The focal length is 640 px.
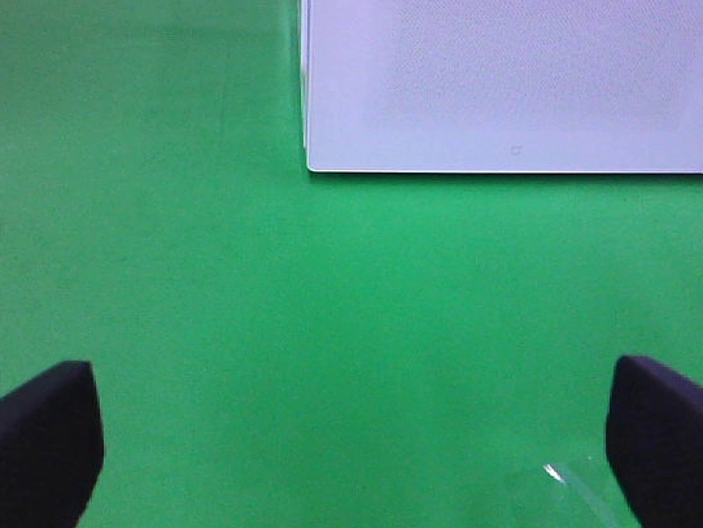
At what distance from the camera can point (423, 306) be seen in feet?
1.531

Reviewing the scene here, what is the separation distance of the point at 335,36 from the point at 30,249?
10.81 inches

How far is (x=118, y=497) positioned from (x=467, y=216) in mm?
324

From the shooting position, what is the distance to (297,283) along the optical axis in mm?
475

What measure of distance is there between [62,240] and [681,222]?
0.496m

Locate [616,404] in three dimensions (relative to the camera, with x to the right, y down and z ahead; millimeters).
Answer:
(49, 26, 120)

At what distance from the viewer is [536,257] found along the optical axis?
0.502 m

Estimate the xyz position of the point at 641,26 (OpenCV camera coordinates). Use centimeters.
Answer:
(20.4, -16.7, 44.6)

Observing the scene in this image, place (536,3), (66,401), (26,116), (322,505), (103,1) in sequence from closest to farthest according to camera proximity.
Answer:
(66,401)
(322,505)
(536,3)
(26,116)
(103,1)

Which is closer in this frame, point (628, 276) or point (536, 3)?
point (536, 3)

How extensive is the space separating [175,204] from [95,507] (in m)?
0.239

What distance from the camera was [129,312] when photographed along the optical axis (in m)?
0.452

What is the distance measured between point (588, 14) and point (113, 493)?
429 millimetres

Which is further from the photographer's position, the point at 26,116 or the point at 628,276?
the point at 26,116

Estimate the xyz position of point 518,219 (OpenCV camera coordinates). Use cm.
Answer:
(13.8, -3.6, 52.6)

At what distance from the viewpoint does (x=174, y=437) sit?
1.301ft

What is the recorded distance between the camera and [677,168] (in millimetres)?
551

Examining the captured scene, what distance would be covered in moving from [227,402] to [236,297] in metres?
0.082

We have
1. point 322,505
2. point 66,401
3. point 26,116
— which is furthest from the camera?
point 26,116

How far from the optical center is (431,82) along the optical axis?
0.469m

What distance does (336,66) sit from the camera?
0.448 meters

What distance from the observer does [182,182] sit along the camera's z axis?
1.762ft

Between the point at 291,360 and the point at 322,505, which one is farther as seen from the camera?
the point at 291,360
